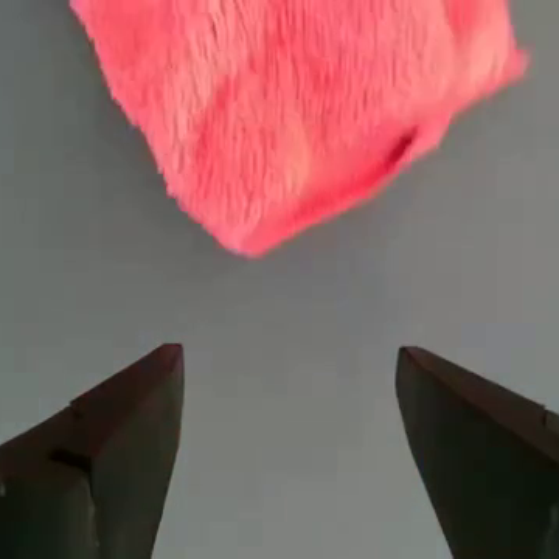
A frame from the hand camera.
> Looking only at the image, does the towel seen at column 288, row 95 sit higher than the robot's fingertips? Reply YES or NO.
YES.
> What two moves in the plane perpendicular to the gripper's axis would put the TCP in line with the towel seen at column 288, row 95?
The in-plane displacement from the gripper axis to the towel seen at column 288, row 95 amounts to 3 millimeters right and 55 millimeters up.
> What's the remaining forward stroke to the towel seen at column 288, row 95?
In the gripper's forward direction, the gap from the tips to the towel seen at column 288, row 95 measures 52 millimeters.
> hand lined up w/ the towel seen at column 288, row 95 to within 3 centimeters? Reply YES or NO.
NO
